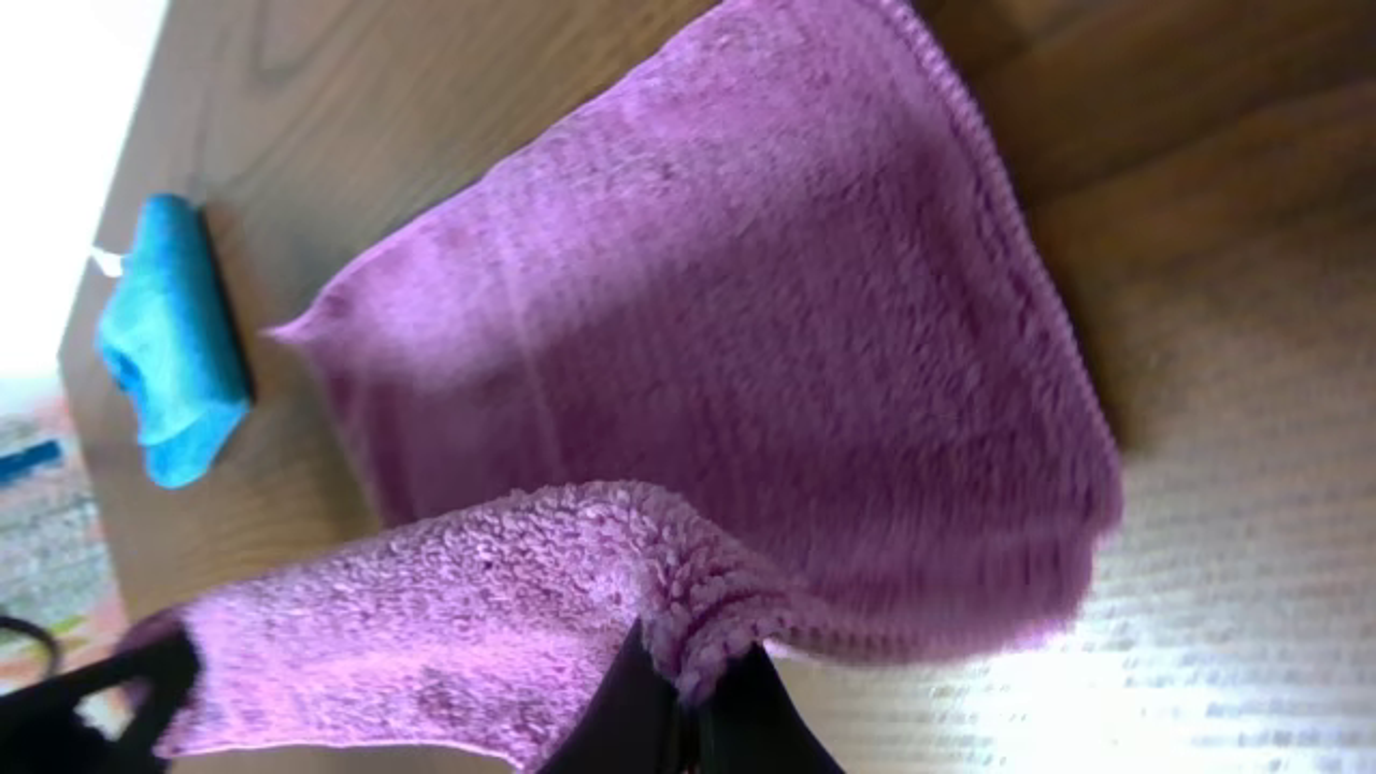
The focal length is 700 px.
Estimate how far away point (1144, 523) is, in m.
0.131
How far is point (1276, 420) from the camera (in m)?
0.116
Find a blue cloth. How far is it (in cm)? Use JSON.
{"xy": [164, 336], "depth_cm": 42.3}
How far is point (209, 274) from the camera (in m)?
0.418
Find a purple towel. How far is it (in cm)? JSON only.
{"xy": [723, 310], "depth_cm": 18.2}
